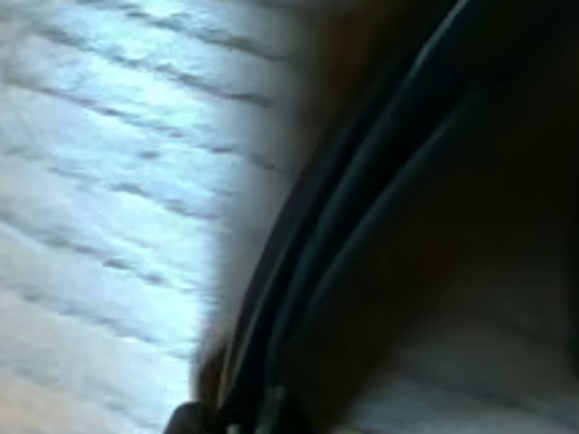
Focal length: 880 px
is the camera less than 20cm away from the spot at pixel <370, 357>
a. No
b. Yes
b.
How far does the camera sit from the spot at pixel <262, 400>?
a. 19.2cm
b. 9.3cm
b.
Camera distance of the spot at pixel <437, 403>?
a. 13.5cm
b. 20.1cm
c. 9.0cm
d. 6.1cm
c.
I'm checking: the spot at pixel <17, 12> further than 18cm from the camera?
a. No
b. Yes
a.
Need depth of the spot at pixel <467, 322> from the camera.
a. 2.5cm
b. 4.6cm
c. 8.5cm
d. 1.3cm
c.
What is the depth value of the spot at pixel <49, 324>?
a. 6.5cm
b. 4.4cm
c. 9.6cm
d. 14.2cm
c.
